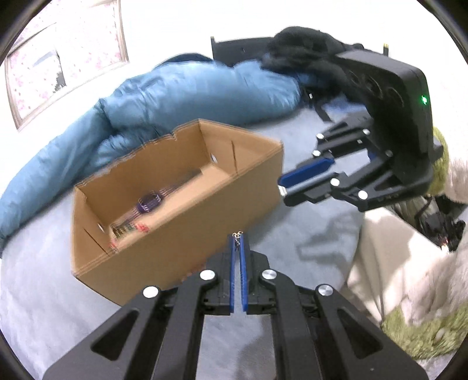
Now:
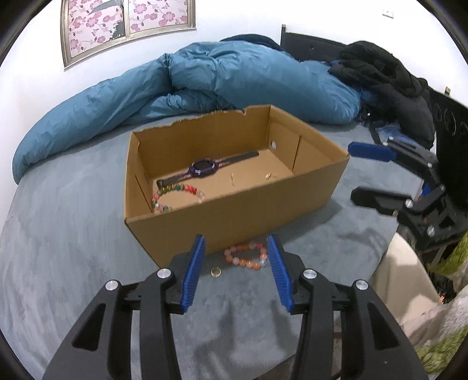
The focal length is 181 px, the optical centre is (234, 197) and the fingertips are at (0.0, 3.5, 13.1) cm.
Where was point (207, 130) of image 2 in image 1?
[144, 165]
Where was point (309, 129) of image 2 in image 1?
[236, 132]
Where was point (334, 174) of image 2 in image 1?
[273, 168]
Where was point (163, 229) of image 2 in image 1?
[115, 271]
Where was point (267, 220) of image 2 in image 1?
[219, 236]
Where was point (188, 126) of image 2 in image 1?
[125, 167]
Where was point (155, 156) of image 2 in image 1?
[103, 204]
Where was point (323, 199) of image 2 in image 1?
[273, 197]
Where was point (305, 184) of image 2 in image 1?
[246, 188]
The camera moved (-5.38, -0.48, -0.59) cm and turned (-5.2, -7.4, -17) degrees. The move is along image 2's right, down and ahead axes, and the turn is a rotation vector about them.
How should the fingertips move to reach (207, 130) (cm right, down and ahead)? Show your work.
In image 1: (144, 165)
Lens distortion: too large to triangulate
Depth by eye: about 33.6 cm
Right of the camera: about -5.3 cm
Down from the camera: about -13.1 cm
From the fingertips = (right, down, depth) - fingertips = (-5.3, -13.1, 33.6) - (0.0, 3.5, 13.1) = (-5.3, -16.6, 20.5) cm
Between the fingers? no
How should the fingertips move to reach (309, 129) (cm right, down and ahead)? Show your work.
In image 1: (236, 132)
Lens distortion: too large to triangulate
Depth by eye: about 27.8 cm
Right of the camera: about 13.1 cm
Down from the camera: about -11.9 cm
From the fingertips = (right, down, depth) - fingertips = (13.1, -11.9, 27.8) - (0.0, 3.5, 13.1) = (13.1, -15.4, 14.7) cm
Between the fingers? no
